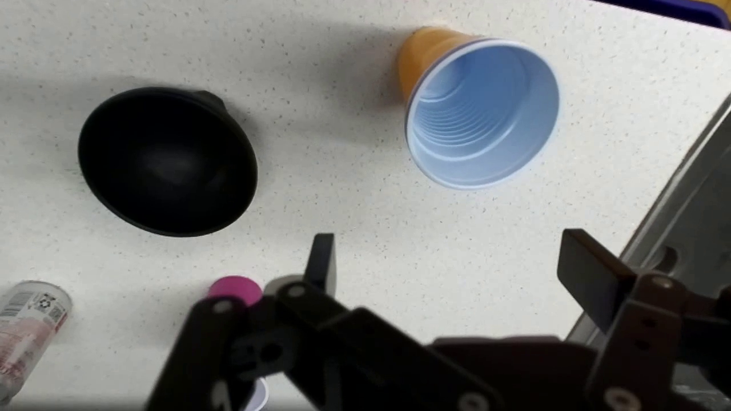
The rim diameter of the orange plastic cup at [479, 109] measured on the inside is 8.5cm.
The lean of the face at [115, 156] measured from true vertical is 23°.
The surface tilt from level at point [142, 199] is 77°.
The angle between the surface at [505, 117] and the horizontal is 81°.
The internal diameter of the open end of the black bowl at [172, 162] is 11.4cm.
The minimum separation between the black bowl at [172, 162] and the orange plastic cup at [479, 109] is 11.1cm.
